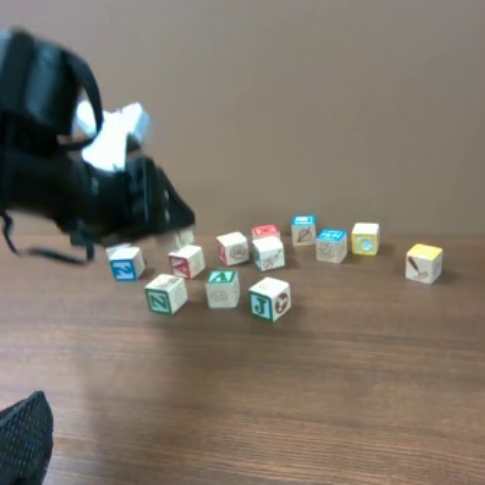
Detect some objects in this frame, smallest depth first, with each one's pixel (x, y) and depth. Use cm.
1. letter block: [270, 299]; 45.4 cm
2. letter block: [166, 293]; 48.1 cm
3. letter block: [221, 286]; 48.7 cm
4. letter block: [423, 263]; 49.7 cm
5. letter block: [188, 261]; 54.8 cm
6. letter block: [269, 251]; 55.0 cm
7. letter block: [331, 244]; 55.4 cm
8. letter block: [365, 237]; 56.6 cm
9. letter block: [233, 246]; 56.9 cm
10. letter block: [269, 230]; 59.0 cm
11. letter block: [303, 227]; 60.1 cm

